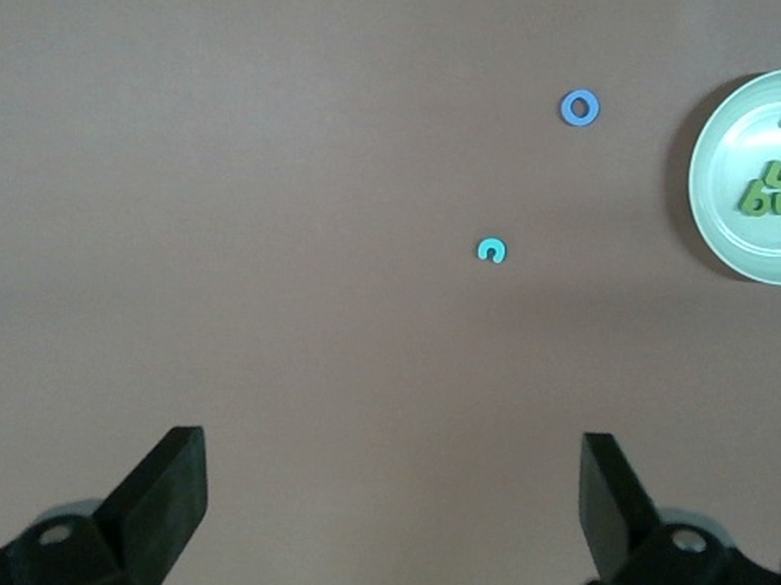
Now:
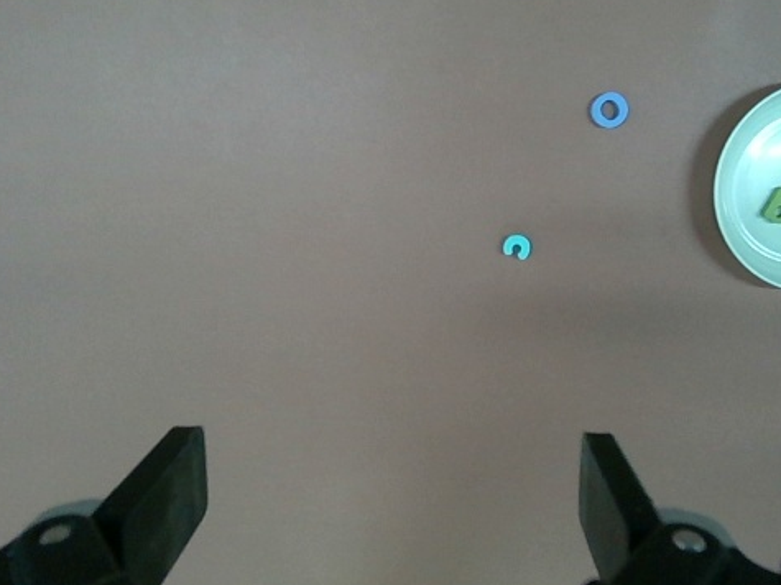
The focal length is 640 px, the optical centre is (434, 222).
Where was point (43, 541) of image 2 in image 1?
on the gripper
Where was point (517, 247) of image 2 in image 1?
[491, 250]
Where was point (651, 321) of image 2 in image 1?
[632, 320]
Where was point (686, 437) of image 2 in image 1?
[672, 437]
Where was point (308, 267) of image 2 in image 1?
[280, 278]
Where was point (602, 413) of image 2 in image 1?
[588, 412]
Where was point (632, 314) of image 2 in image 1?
[611, 314]
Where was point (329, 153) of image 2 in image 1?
[297, 162]
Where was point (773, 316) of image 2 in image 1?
[755, 310]
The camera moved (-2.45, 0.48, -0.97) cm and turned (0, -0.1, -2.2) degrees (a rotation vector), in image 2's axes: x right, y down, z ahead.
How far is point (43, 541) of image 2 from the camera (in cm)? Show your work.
Match in image 1: it moves with the camera, so can't triangulate
Depth ≈ 10.2 cm
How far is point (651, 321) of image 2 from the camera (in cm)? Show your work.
Match in image 1: (632, 320)
Lens distortion: small
Corrected for the turn = (632, 320) rotated by (0, 0.1, 2.2) degrees = (629, 328)
Disparity in x = 629 − 651 = -22 px
Pixels from centre = 629 − 434 = 195 px
Depth = (focal length × move right − pixels from centre × move ahead) / disparity = (640 × (-2.45) − 195 × (-0.97)) / (-22) = (-1568 − (-189.15)) / (-22) = -1378.85 / (-22) = 62.7 cm
